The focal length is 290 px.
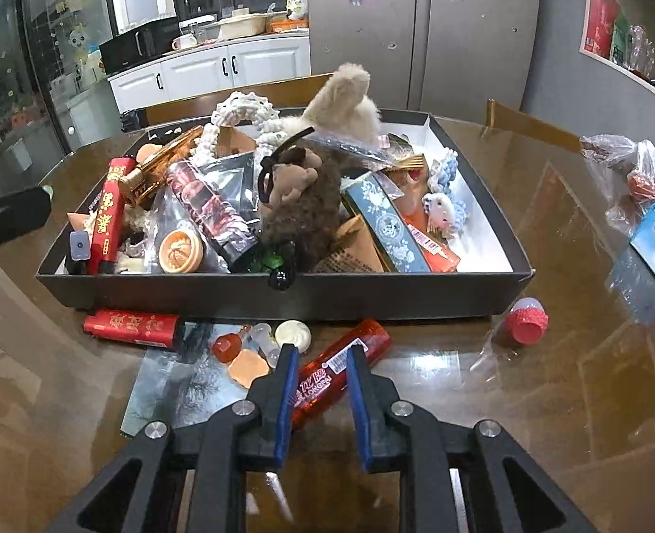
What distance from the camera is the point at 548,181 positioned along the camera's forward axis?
10.50 inches

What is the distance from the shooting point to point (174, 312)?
14.5 cm

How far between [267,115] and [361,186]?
0.088 m

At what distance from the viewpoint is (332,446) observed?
0.116 meters

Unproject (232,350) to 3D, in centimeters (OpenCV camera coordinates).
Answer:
(-4.7, 4.2, 13.5)

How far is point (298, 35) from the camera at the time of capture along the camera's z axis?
111.6 centimetres

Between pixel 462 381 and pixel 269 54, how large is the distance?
161.9 centimetres

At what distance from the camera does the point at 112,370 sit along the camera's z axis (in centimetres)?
13.4

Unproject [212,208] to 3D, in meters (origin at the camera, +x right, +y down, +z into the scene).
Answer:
(-0.054, -0.028, 0.128)

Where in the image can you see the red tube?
(342,366)

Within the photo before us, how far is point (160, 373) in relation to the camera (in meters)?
0.136

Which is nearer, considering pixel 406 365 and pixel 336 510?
pixel 336 510

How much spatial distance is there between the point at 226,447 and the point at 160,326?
0.350 ft

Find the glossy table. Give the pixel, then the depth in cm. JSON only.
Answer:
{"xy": [538, 422], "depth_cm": 11.2}

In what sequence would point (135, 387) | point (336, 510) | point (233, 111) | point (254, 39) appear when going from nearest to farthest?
1. point (336, 510)
2. point (135, 387)
3. point (233, 111)
4. point (254, 39)

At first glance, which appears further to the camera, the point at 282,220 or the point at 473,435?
the point at 282,220

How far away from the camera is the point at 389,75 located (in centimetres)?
93.0

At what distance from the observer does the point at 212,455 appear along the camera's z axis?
55mm

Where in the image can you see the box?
(278, 294)

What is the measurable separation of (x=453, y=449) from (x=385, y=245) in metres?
0.100
